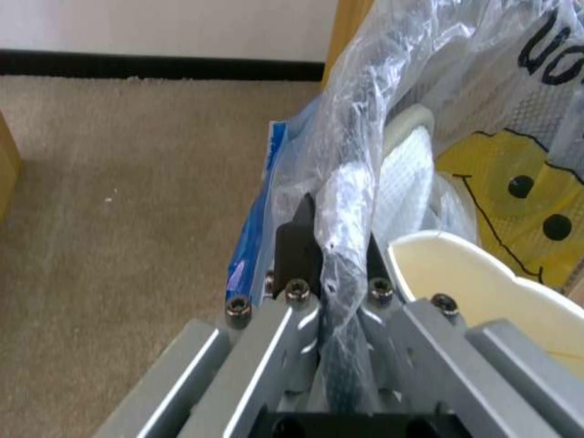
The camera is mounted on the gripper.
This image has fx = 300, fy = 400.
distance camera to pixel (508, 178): 205 millimetres
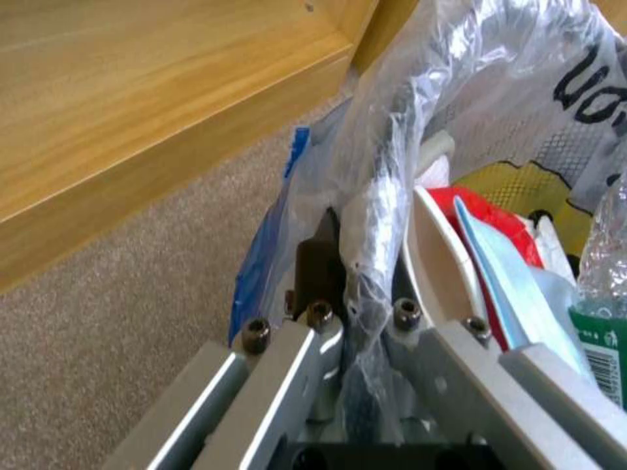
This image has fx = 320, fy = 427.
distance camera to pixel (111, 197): 325 millimetres
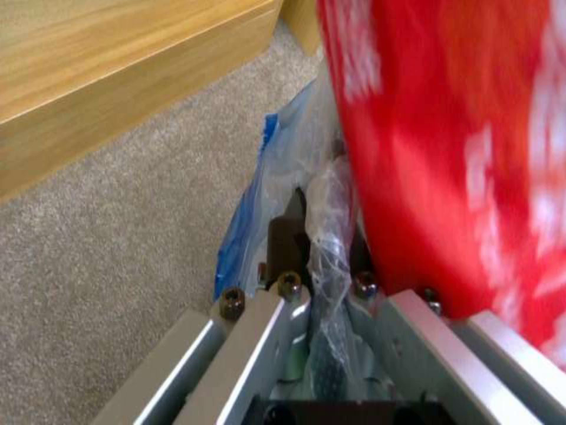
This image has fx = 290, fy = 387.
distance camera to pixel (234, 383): 66 millimetres
